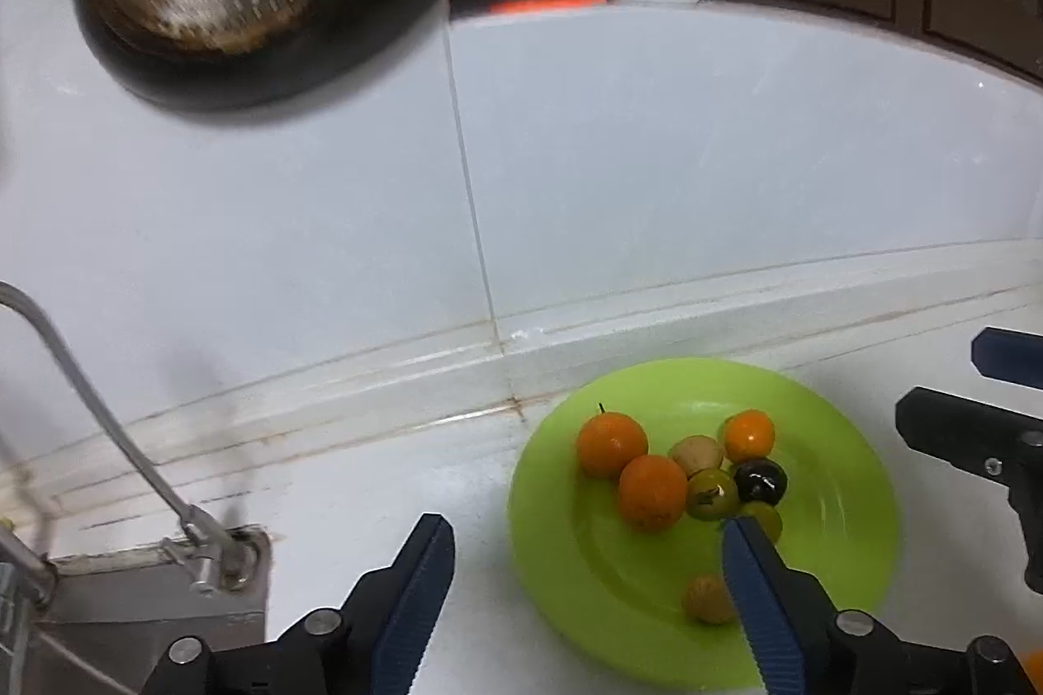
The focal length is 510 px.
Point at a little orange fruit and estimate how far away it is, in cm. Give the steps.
Position in the image: (651, 487)
Edges: (652, 455), (652, 532)
Size in the image = 532 - 455 = 77 px
Real size ≈ 3.9 cm
Depth = focal length × real size / size in the image = 510 × 3.9 / 77 = 25.8 cm
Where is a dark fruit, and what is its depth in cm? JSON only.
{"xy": [760, 479], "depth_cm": 26.0}
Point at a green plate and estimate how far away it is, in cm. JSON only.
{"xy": [604, 583], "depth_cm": 24.2}
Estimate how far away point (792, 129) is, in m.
0.281
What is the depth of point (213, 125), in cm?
18.3
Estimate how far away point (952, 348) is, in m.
0.374
